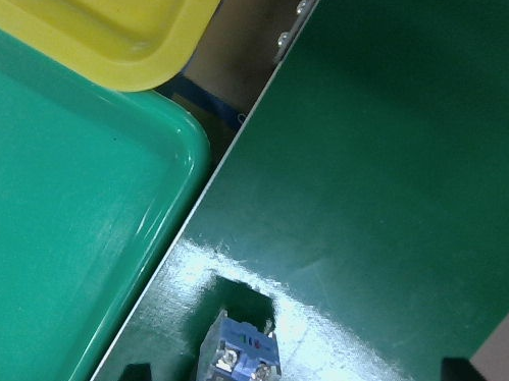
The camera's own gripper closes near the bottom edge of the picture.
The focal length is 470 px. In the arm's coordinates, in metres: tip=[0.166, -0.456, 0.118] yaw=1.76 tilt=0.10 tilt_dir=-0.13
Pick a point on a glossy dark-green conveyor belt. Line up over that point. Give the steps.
Glossy dark-green conveyor belt: at (395, 191)
Going straight down, the gripper lands at: (287, 298)
Offset right in the picture ≈ 0.047 m
Offset up in the picture ≈ 0.050 m
Picture right, in the arm's axes = (cos(yaw), sin(yaw)) = (cos(1.76), sin(1.76)) = (-0.188, 0.982)
Picture up, in the arm's axes = (-sin(yaw), cos(yaw)) = (-0.982, -0.188)
Move = offset right * picture right + offset up * picture up = 0.047 * (-0.188, 0.982) + 0.050 * (-0.982, -0.188) = (-0.058, 0.037) m
Target = tip + move = (0.166, -0.456) + (-0.058, 0.037) = (0.108, -0.419) m
Length of the move = sqrt((-0.058)^2 + 0.037^2) = 0.069 m
Already lined up (within 0.02 m)? 0.069 >= 0.02, so no
